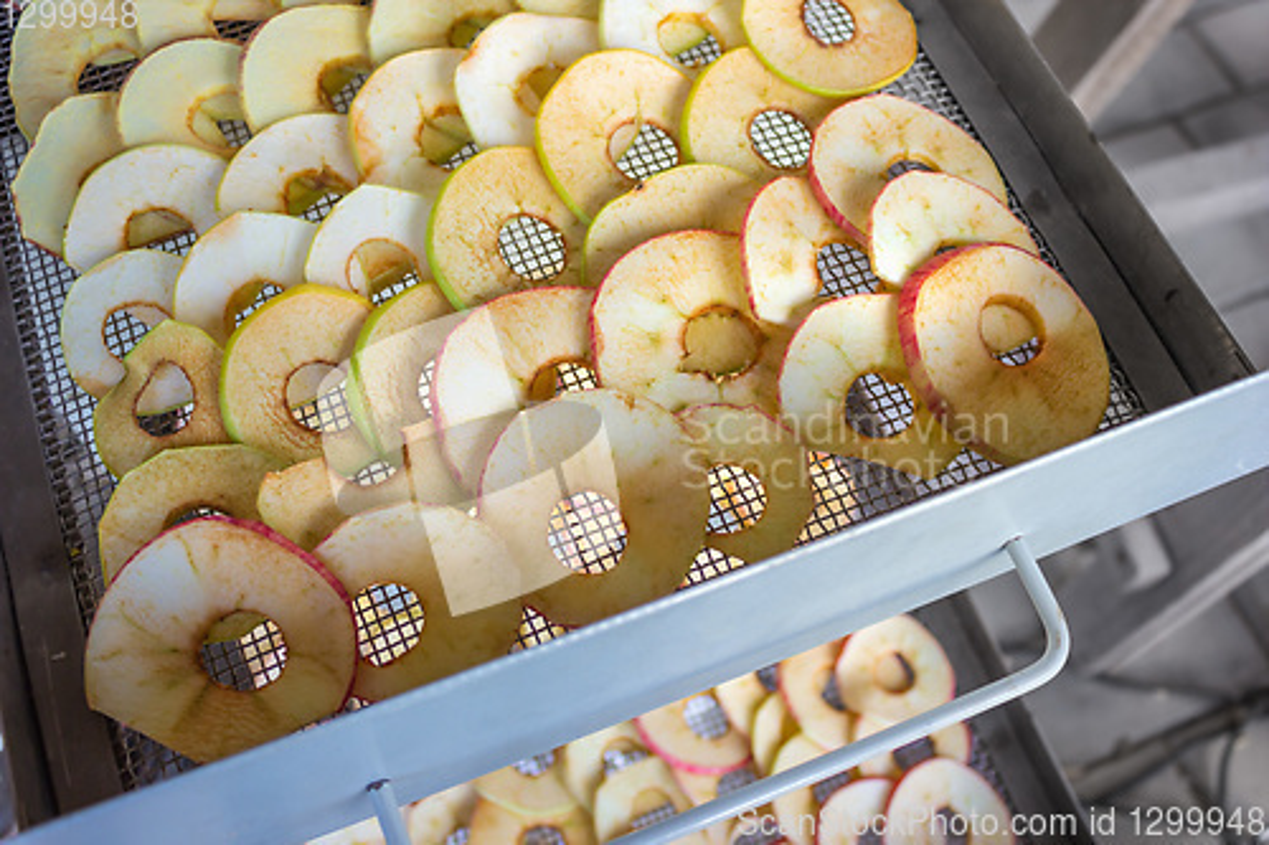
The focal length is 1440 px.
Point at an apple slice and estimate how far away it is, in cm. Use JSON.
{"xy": [186, 615], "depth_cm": 39.1}
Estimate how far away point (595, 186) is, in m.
0.458
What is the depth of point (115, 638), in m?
0.391
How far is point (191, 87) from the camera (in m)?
0.485
